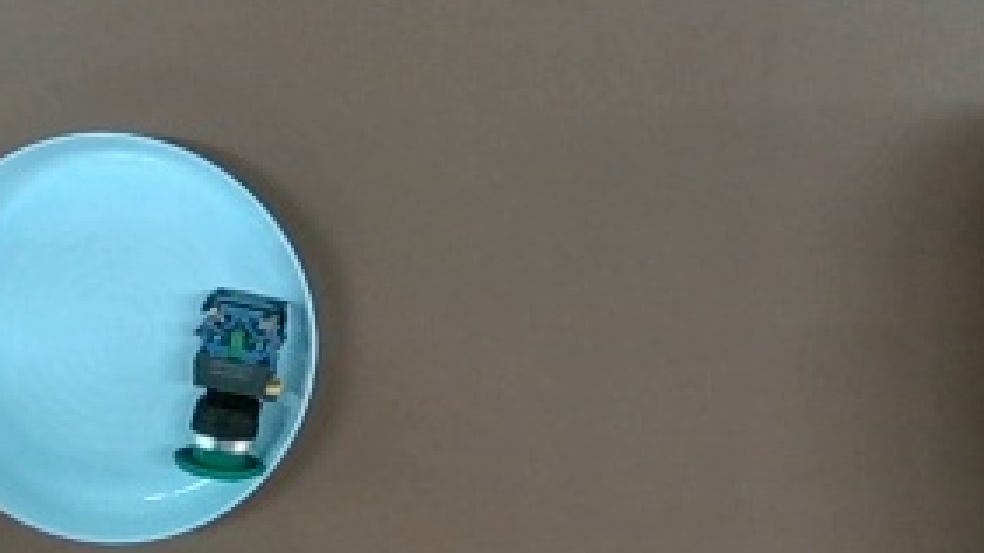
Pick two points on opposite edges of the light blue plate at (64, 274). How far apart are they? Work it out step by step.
Real size ≈ 18.3 cm
Edges: (110, 134), (110, 540)
Size in pixels = 540 − 134 = 406 px
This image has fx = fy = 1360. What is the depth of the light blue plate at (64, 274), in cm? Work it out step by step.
Distance from the camera = focal length × real size / size in pixels = 1360 × 18.3 / 406 = 61.3 cm
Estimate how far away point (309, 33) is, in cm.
59.9
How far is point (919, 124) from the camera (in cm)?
59.5
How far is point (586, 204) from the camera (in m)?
0.60
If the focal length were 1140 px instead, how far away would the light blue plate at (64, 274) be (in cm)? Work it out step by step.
Distance from the camera = focal length × real size / size in pixels = 1140 × 18.3 / 406 = 51.4 cm
